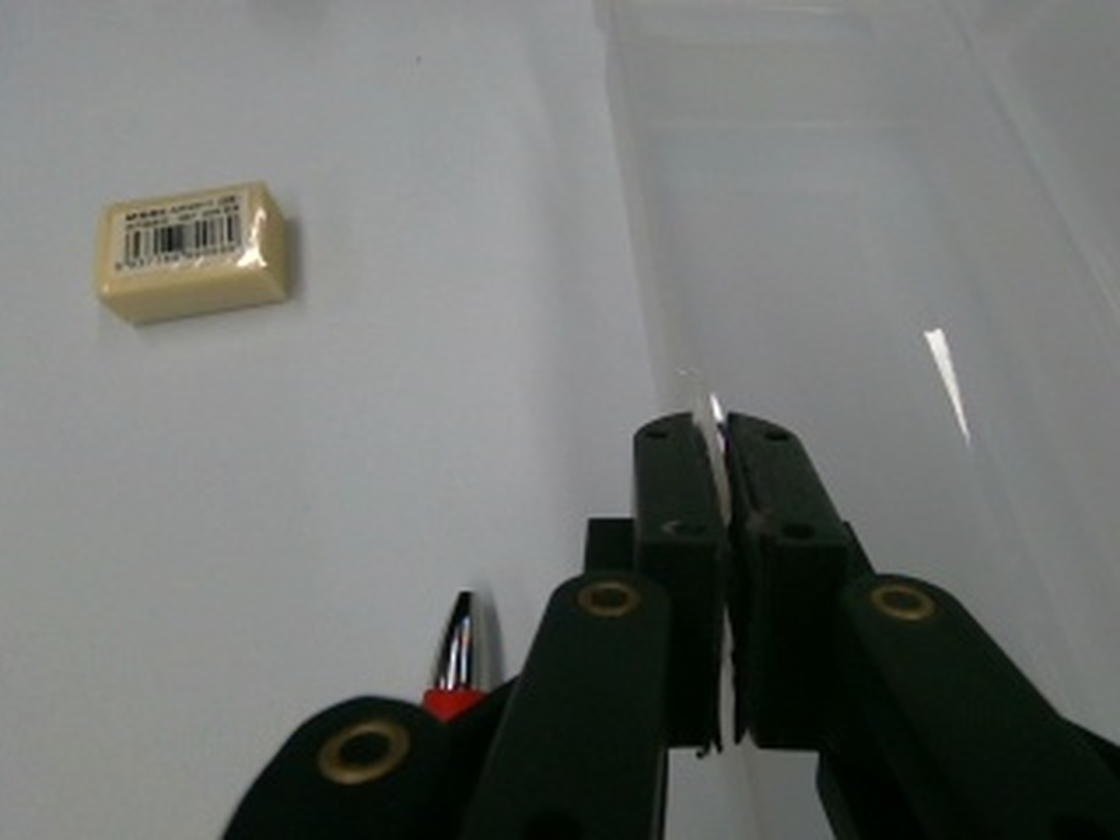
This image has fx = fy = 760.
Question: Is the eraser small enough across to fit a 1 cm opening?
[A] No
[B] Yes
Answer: A

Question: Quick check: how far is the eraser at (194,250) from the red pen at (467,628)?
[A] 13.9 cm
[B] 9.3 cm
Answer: B

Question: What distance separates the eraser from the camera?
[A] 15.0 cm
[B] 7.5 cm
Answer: A

